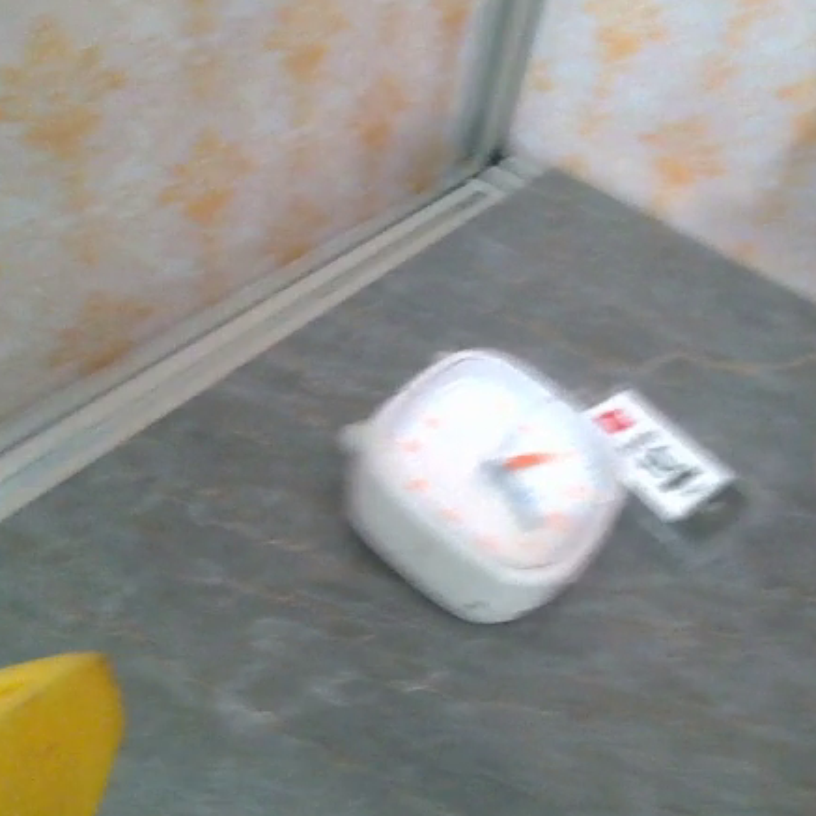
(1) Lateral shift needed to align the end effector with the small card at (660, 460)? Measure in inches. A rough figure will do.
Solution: right: 3 in
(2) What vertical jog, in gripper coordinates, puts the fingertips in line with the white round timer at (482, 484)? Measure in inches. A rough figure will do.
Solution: down: 3 in
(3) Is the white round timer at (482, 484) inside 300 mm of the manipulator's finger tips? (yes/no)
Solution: yes
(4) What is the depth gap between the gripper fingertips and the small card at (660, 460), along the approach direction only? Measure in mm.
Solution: 224 mm
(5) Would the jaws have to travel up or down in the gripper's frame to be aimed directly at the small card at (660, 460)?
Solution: down
